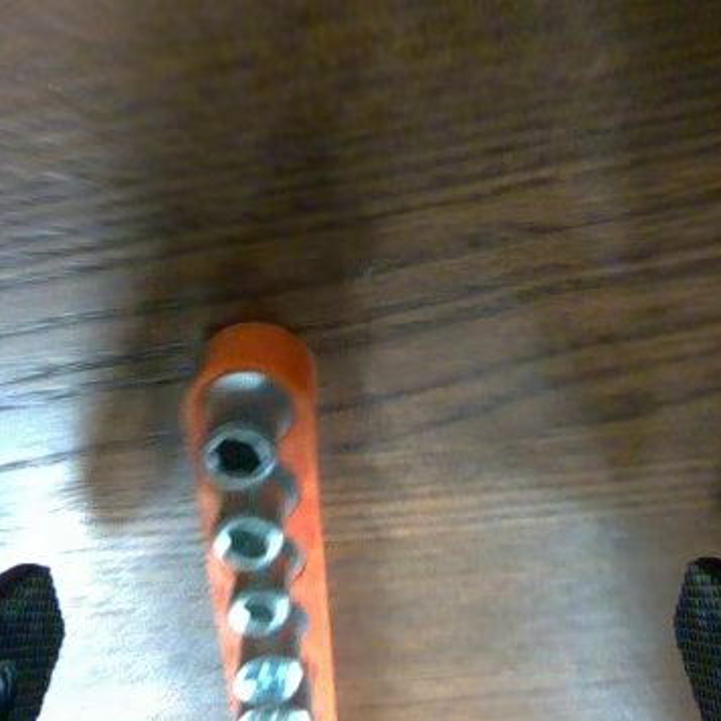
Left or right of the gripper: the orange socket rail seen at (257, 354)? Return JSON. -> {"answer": "left"}
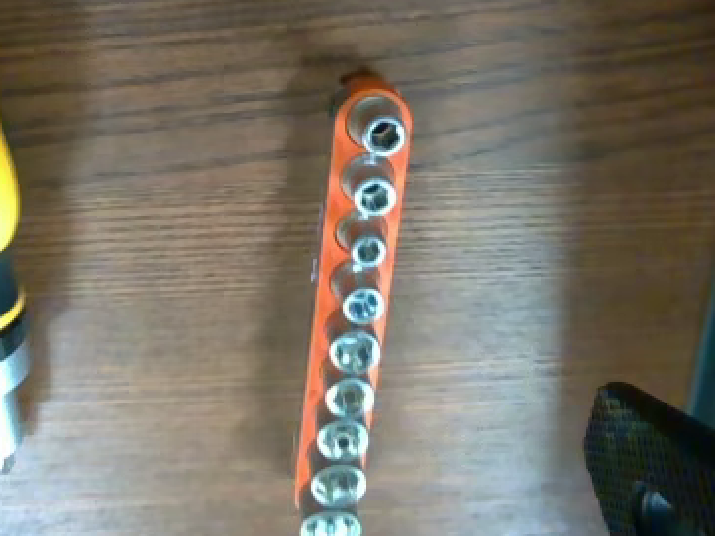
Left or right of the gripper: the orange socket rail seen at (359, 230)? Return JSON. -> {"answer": "right"}
